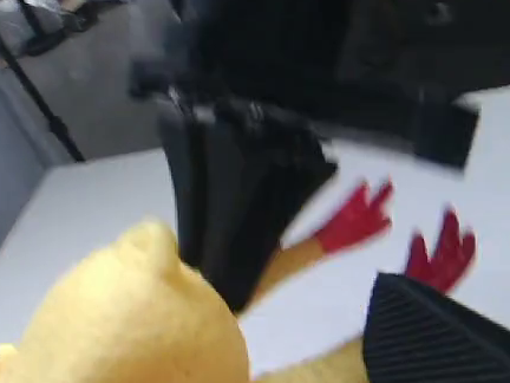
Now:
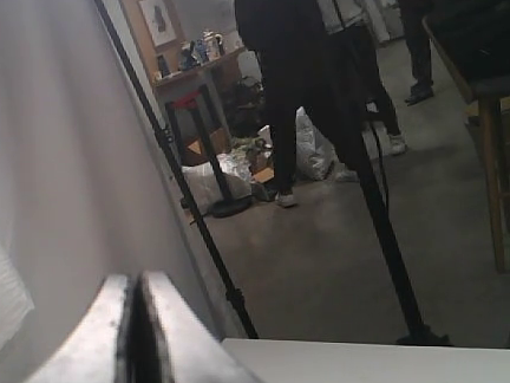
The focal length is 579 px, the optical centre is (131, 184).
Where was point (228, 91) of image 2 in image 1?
out of view
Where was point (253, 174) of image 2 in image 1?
[61, 3]
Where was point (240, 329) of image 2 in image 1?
[65, 155]
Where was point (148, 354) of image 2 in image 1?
on the gripper
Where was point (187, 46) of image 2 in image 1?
out of view
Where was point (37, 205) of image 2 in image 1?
out of view
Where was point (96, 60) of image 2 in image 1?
out of view
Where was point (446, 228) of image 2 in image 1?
hidden
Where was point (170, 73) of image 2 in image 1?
out of view
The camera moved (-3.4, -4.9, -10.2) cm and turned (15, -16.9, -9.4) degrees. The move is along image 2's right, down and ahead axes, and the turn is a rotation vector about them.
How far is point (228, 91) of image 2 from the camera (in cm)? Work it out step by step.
In image 1: out of view, so can't triangulate
Depth by eye ~ 471.1 cm
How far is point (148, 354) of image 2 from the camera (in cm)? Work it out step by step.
In image 1: it moves with the camera, so can't triangulate
Depth by eye ~ 9.0 cm
